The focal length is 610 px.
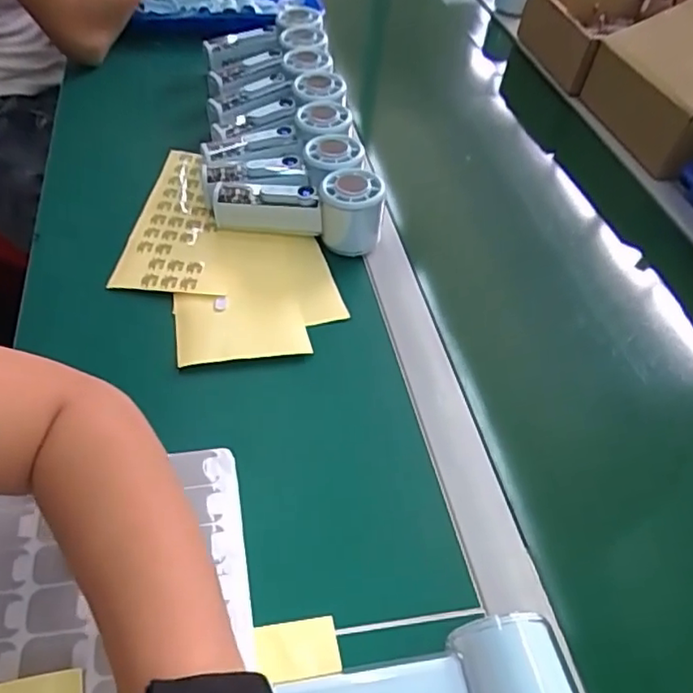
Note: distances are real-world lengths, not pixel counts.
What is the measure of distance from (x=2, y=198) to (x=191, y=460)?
0.727 meters

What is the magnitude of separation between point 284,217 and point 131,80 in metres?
0.360

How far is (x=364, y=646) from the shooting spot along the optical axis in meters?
0.343

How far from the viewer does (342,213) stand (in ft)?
1.781

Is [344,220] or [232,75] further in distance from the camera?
[232,75]

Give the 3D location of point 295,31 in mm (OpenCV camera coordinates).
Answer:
(-63, -374, 744)

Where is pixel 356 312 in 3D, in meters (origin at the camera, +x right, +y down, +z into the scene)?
(0.007, -0.028, 0.521)

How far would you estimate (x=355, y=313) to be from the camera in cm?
51.9

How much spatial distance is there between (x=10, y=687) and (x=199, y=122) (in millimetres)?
612

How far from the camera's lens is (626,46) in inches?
29.36

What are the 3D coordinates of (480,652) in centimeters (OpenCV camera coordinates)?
(6.7, 15.5, 30.6)

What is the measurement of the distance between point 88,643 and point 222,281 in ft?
1.011

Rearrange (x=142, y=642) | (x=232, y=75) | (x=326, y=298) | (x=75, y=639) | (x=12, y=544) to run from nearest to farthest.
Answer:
(x=142, y=642), (x=75, y=639), (x=12, y=544), (x=326, y=298), (x=232, y=75)

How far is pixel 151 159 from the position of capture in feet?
2.223

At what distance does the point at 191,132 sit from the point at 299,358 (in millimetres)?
383

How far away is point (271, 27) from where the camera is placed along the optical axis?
2.484ft

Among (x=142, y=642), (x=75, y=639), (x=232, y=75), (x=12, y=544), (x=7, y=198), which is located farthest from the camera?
(x=7, y=198)

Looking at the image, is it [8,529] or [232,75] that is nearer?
[8,529]

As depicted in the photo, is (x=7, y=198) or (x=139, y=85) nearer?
(x=139, y=85)

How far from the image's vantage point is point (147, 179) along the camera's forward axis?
653 millimetres

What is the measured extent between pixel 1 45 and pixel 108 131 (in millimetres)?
230

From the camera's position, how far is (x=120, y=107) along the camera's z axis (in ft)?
2.396

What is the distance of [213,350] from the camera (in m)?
0.461
